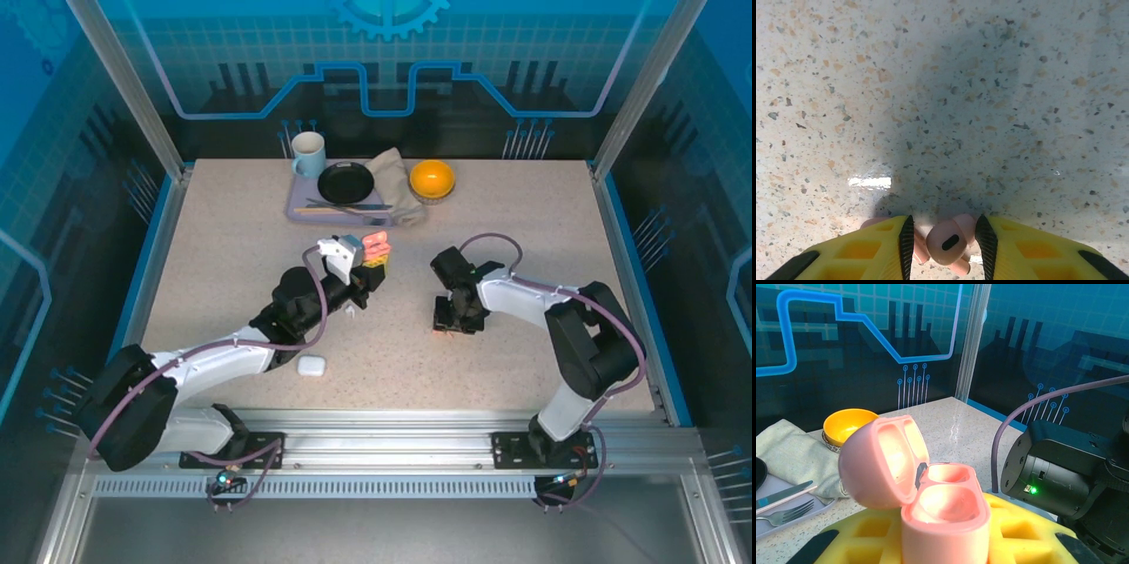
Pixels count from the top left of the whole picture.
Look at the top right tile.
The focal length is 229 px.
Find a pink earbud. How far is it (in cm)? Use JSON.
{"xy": [948, 240], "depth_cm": 8.6}
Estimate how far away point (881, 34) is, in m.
0.076
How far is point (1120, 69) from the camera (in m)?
0.070
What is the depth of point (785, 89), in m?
0.087
